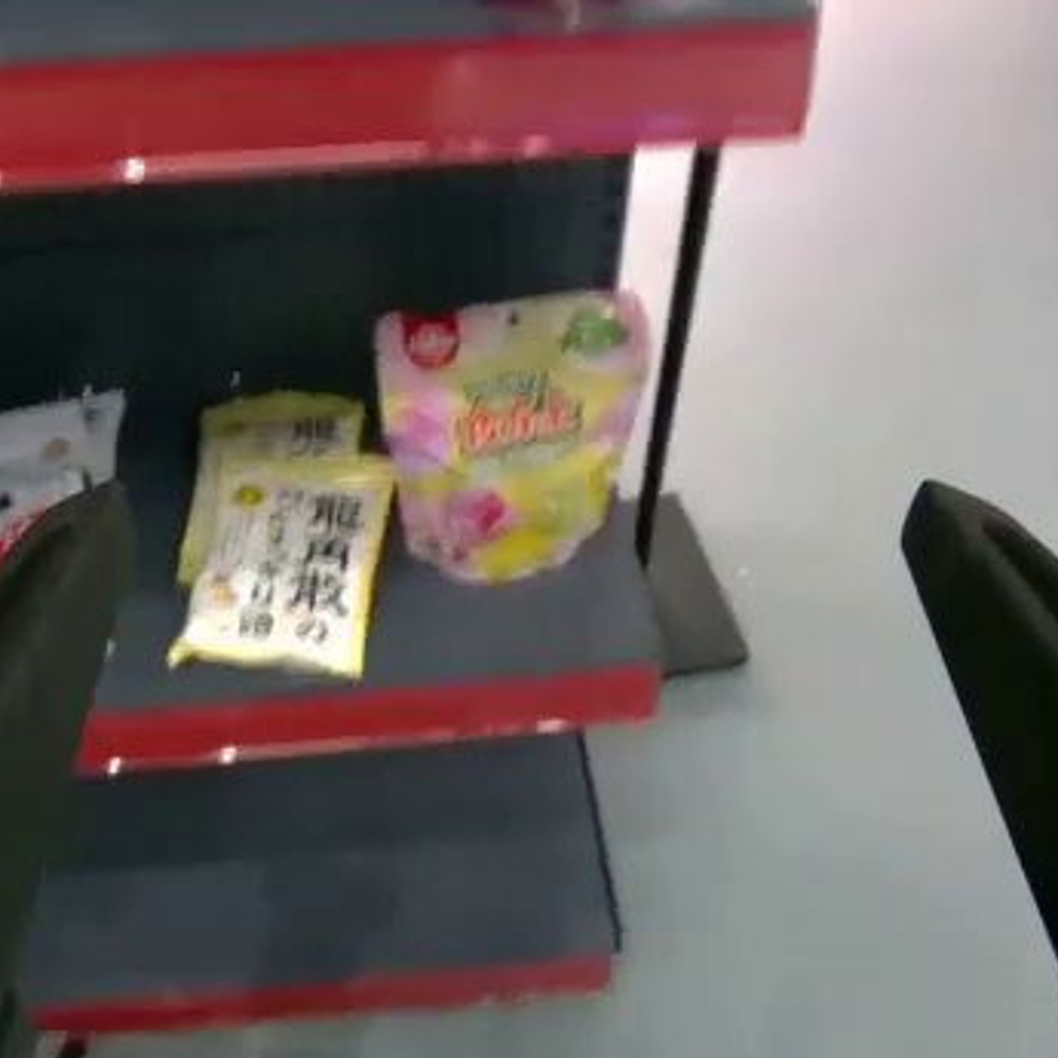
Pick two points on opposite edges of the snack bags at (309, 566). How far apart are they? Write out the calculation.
Physical size ≈ 11.7 cm
Edges: (213, 549), (373, 578)
Size in the image = √((373 − 213)² + (578 − 549)²) = 163 px
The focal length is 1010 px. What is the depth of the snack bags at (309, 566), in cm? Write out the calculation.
Depth = focal length × physical size / size in the image = 1010 × 11.7 / 163 = 72.5 cm
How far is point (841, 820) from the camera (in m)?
1.16
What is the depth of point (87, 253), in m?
0.74
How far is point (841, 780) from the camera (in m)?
1.20
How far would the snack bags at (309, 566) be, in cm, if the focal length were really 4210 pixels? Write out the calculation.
Depth = focal length × physical size / size in the image = 4210 × 11.7 / 163 = 302.2 cm
